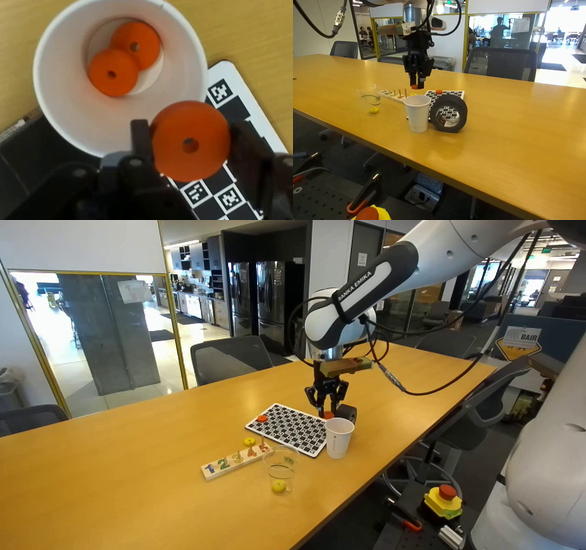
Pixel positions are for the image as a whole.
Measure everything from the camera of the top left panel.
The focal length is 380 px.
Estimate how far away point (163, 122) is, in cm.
16.2
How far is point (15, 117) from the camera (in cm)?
31.3
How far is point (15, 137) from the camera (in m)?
0.204
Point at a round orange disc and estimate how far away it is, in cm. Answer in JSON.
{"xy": [191, 124], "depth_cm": 16.1}
